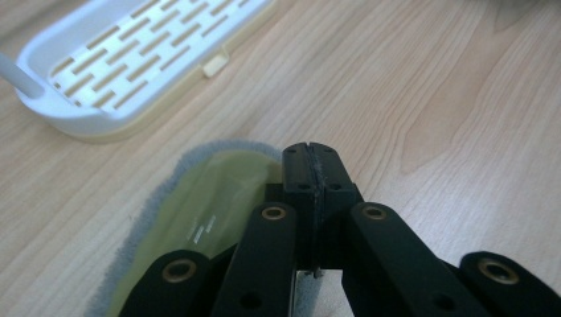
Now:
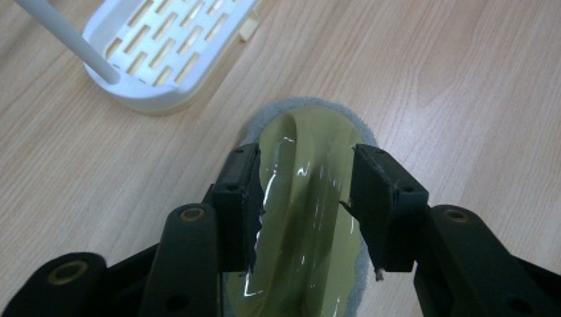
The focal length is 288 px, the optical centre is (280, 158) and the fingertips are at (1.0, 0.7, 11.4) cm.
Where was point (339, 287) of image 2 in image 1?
out of view
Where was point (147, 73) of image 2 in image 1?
[88, 95]
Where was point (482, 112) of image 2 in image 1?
[485, 191]
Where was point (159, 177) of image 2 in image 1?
[68, 214]
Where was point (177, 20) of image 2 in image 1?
[138, 48]
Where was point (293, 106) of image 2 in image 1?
[229, 149]
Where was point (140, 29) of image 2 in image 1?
[98, 52]
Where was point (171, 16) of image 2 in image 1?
[133, 43]
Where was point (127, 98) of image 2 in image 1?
[47, 116]
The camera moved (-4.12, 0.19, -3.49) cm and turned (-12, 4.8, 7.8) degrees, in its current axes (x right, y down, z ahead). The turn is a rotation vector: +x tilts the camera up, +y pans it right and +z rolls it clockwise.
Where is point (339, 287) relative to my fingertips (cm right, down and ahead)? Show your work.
Same point in image 1: out of view, so can't triangulate
Estimated depth ≈ 12.3 cm
Right of the camera = (x − centre x) × depth ÷ focal length = (339 − 280) × 12.3 ÷ 288 = 2.5 cm
Down from the camera = (y − centre y) × depth ÷ focal length = (287 − 158) × 12.3 ÷ 288 = 5.5 cm
From the fingertips = (right, down, depth) − fingertips = (2.5, 5.5, 12.3) − (1.0, 0.7, 11.4) = (1.5, 4.8, 0.9) cm
Would closing now pinch that exact spot? no
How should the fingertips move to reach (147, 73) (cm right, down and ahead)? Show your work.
Same point in image 1: (88, 95)
Lens distortion: small
Without the rotation = (88, 95) rotated by (12, -4.8, -7.8) degrees = (25, 54)
Shift in x = 25 − 147 = -122 px
Pixels from centre = 25 − 280 = -255 px
Depth = (focal length × move right − pixels from centre × move ahead) ÷ shift = (288 × (-4.12) − (-255) × (-3.49)) ÷ (-122) = (-1186.56 − 889.95) ÷ (-122) = -2076.51 ÷ (-122) = 17.0 cm
Right of the camera = (x − centre x) × depth ÷ focal length = (147 − 280) × 17.0 ÷ 288 = -7.9 cm
Down from the camera = (y − centre y) × depth ÷ focal length = (73 − 158) × 17.0 ÷ 288 = -5.0 cm
From the fingertips = (right, down, depth) − fingertips = (-7.9, -5.0, 17.0) − (1.0, 0.7, 11.4) = (-8.9, -5.7, 5.6) cm
Would closing now pinch that exact spot? no
